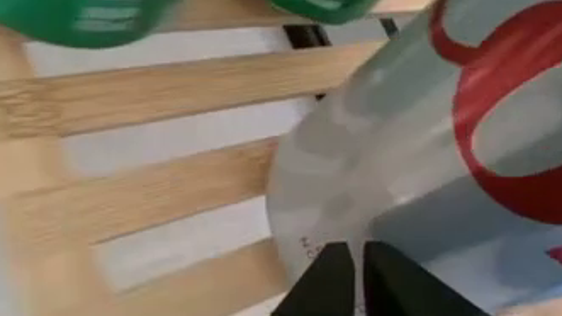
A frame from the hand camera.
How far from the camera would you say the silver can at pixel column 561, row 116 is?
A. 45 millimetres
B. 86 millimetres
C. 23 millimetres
B.
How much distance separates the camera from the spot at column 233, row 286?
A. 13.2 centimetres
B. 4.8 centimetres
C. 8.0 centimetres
A.
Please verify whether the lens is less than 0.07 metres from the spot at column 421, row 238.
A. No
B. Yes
A.
